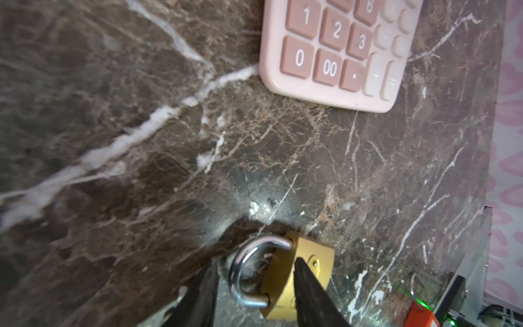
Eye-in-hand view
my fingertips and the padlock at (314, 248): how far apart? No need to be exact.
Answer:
4 cm
